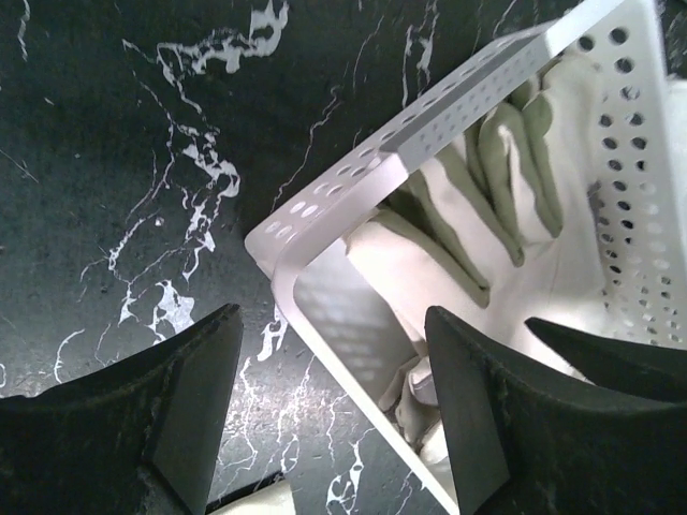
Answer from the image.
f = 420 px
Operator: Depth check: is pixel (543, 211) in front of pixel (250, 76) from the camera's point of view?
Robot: no
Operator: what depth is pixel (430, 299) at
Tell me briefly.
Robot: Somewhere near 20.4 cm.
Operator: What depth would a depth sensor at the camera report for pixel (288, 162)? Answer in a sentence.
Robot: Its depth is about 21.4 cm.
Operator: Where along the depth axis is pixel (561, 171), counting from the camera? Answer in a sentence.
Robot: The depth is 22.5 cm.
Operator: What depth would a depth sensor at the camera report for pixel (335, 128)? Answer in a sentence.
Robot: I'd say 22.1 cm.
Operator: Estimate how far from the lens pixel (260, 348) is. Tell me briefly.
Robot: Estimated at 23.4 cm.
